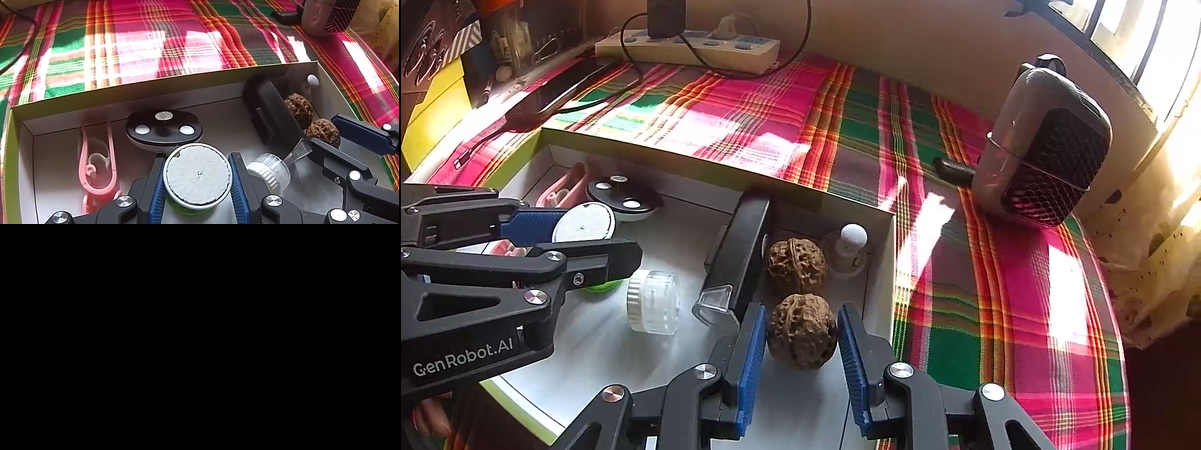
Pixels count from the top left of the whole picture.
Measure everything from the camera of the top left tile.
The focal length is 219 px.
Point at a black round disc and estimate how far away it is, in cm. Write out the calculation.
Location: (164, 129)
Endpoints: (126, 130), (203, 130)
Size in the image = 203 - 126 = 77 px
Actual size ≈ 4.5 cm
Depth = focal length × actual size / size in the image = 219 × 4.5 / 77 = 12.8 cm
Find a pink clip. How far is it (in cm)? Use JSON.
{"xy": [96, 164], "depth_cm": 11.0}
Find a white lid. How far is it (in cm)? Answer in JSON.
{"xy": [197, 176], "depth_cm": 10.1}
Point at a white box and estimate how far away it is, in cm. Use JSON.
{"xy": [133, 90], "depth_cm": 12.4}
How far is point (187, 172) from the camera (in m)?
0.101
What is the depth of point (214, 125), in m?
0.155
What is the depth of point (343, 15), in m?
0.244
